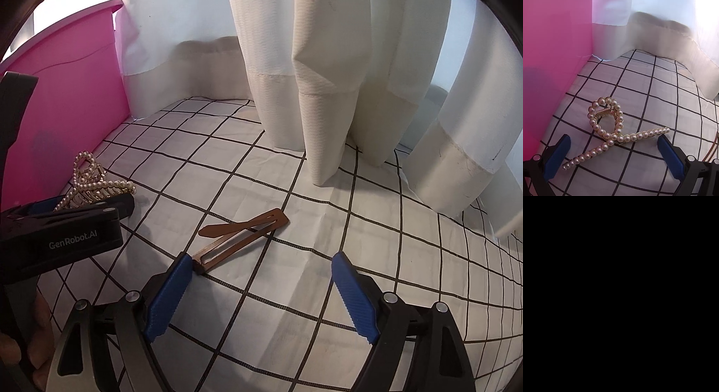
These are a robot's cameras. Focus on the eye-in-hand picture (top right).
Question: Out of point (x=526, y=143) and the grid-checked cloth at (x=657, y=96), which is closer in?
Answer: point (x=526, y=143)

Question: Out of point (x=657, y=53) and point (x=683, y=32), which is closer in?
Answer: point (x=683, y=32)

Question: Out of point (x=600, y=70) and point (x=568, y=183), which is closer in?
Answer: point (x=568, y=183)

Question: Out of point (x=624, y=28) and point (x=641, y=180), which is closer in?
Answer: point (x=641, y=180)

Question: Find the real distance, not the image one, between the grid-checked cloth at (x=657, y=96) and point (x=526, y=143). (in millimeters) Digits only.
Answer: 175

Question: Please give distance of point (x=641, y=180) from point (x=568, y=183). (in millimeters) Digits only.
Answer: 78

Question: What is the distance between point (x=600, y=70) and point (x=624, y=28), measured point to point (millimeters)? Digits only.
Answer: 85

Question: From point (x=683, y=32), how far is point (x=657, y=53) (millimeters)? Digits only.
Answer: 79

